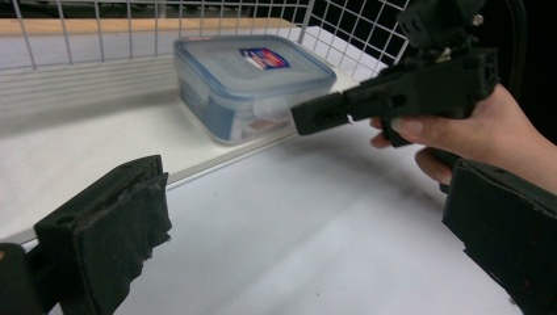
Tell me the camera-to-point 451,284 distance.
Approx. 7.9 in.
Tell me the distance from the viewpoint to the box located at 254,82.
Approx. 8.2 in.
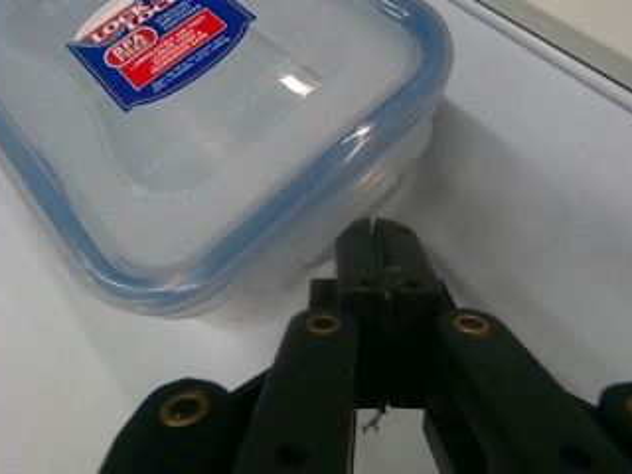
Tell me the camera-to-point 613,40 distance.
Approx. 4.9 in.
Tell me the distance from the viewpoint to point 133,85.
Approx. 4.1 in.
